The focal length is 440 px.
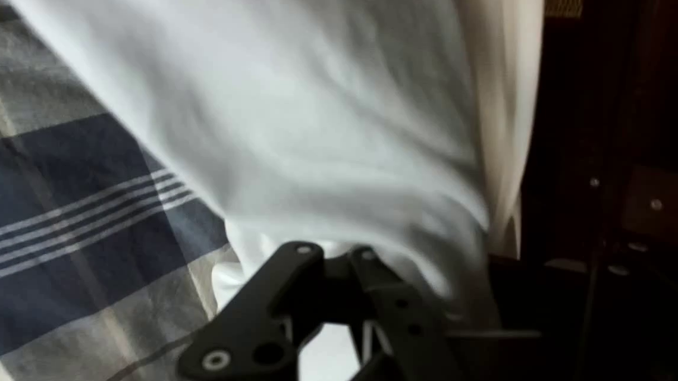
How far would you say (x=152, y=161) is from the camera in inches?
14.69

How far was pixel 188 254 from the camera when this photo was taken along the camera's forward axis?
0.420 m

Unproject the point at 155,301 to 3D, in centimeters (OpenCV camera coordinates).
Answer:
(-17.4, 10.5, 41.5)

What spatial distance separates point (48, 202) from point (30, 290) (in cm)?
7.5

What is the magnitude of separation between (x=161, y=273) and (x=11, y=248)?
4.66 inches

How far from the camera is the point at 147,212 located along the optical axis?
38.4 centimetres

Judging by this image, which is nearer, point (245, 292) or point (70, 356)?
point (245, 292)

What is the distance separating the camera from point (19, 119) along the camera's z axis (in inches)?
12.20

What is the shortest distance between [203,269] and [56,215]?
0.139 m

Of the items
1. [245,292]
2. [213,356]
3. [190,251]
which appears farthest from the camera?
[190,251]

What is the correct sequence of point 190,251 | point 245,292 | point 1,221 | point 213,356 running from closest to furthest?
1. point 213,356
2. point 245,292
3. point 1,221
4. point 190,251

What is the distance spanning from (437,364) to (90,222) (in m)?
0.358

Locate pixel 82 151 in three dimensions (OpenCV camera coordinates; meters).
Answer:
(-0.199, -0.030, 0.339)

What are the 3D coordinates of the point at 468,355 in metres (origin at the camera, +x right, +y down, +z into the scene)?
(0.027, 0.034, 0.090)

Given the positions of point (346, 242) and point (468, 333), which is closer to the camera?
point (468, 333)

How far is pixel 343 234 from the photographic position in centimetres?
13.9

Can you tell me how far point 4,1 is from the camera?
0.285 metres

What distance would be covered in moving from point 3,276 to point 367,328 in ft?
1.161

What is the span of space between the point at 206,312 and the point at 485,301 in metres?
0.378

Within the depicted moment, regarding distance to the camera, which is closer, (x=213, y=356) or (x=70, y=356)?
(x=213, y=356)

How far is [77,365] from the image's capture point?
0.389m

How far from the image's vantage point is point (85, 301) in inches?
14.78

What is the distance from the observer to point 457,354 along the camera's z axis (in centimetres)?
8.9
